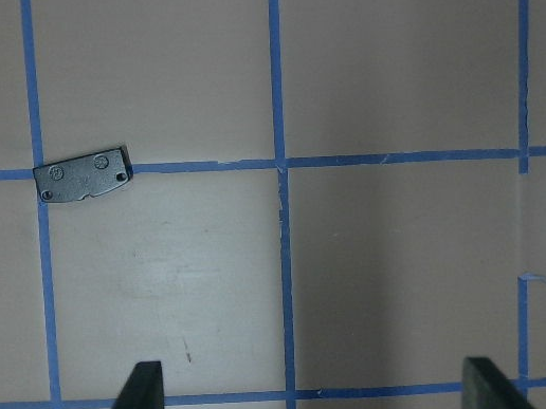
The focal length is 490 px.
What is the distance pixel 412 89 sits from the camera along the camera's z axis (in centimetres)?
48.3

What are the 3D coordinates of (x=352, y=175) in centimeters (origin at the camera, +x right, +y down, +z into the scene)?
(8.0, -2.9, 49.0)

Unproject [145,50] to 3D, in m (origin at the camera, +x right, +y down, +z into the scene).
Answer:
(-0.124, -0.151, 0.475)

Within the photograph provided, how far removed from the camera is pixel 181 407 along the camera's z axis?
0.511m

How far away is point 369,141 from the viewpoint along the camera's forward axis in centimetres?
48.7

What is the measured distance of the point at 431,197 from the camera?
493mm

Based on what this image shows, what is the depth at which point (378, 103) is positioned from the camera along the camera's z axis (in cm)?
48.4

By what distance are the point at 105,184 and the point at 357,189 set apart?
24.8cm

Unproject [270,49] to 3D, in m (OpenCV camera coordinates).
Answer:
(-0.003, -0.152, 0.477)

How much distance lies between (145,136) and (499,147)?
1.157 ft

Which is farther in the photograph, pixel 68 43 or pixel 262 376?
pixel 262 376

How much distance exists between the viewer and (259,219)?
0.493m

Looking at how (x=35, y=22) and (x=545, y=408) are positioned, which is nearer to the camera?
(x=35, y=22)

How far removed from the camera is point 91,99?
479mm

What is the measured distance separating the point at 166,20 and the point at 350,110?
20.0 centimetres

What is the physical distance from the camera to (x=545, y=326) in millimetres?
508

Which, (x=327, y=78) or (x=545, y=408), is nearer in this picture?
(x=327, y=78)

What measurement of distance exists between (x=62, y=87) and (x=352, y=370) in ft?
1.335

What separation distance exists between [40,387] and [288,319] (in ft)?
0.864

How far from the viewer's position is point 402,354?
0.509 m

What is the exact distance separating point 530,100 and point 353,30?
0.622 ft
